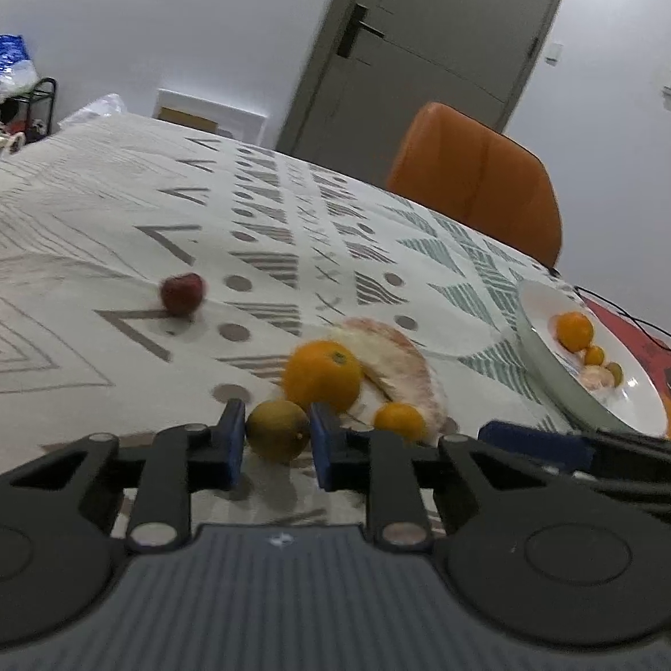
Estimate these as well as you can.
Q1. Sweeping upward from the bottom border of the picture, would the dull green-brown round fruit located at (x=277, y=430) be reached before the small dark red fruit located at (x=182, y=294)?
A1. Yes.

Q2. With two side-by-side cameras at this spot, which would have the smaller pixel offset between views: the dull green-brown round fruit located at (x=277, y=430) or the small dark red fruit located at (x=182, y=294)?
A2. The small dark red fruit.

Q3. Using screen coordinates where y increases downward, is the dy needed to move a cursor from the small dark red fruit located at (x=182, y=294) to the dull green-brown round fruit located at (x=277, y=430) negative or positive?
A3. Positive.

Q4. To centre the small dark red fruit located at (x=182, y=294) in the shot, which way should the camera pan, right or left?
A4. Left.

Q5. Which half, top or bottom, does the white plate located at (x=549, y=367) occupy after the frame is given a three-quarter turn anticlockwise?
A5. Bottom.

